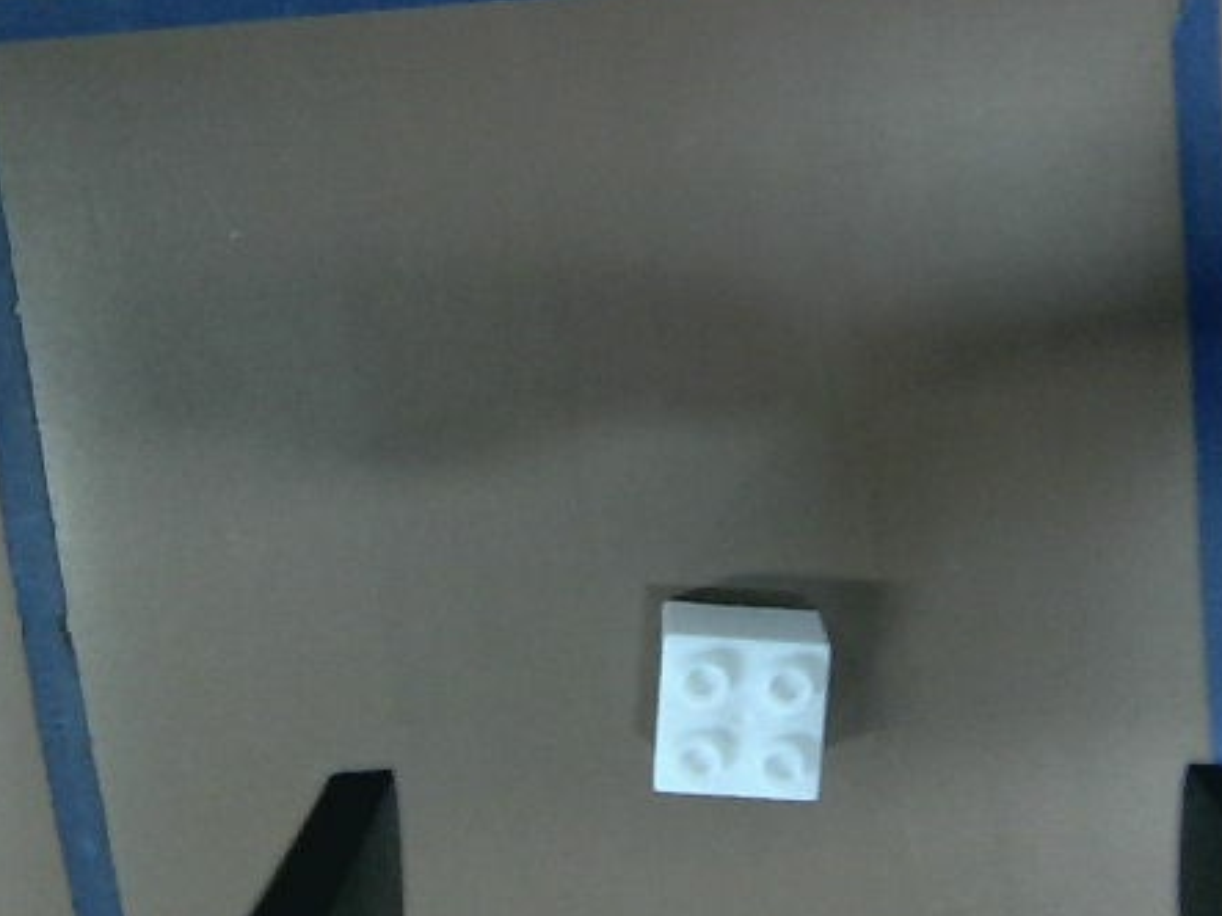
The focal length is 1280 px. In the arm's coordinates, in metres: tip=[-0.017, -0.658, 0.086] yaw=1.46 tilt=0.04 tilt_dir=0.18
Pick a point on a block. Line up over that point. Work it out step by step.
Block: at (740, 669)
Going straight down, the gripper lands at: (755, 557)
Error right in the picture ≈ -0.004 m
Error up in the picture ≈ -0.018 m
Picture right, in the arm's axes = (cos(yaw), sin(yaw)) = (cos(1.46), sin(1.46)) = (0.111, 0.994)
Picture up, in the arm's axes = (-sin(yaw), cos(yaw)) = (-0.994, 0.111)
Move = error right * picture right + error up * picture up = -0.004 * (0.111, 0.994) + (-0.018) * (-0.994, 0.111) = (0.017, -0.006) m
Goal = tip + move = (-0.017, -0.658) + (0.017, -0.006) = (0.000, -0.664) m
Distance to move = sqrt(0.017^2 + (-0.006)^2) = 0.018 m
Already lined up (within 0.02 m)? 0.018 < 0.02, so yes
